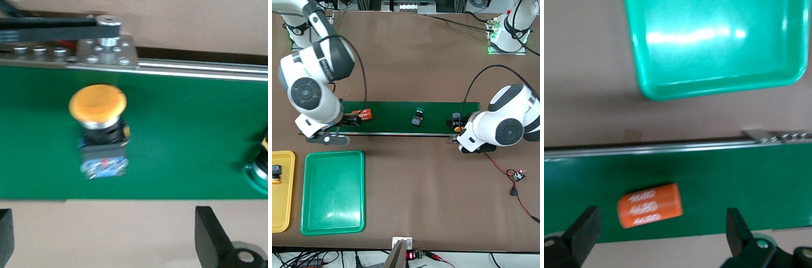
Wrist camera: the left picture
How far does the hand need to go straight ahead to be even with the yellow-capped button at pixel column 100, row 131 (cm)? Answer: 8.5
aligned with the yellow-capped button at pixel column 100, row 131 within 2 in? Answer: yes
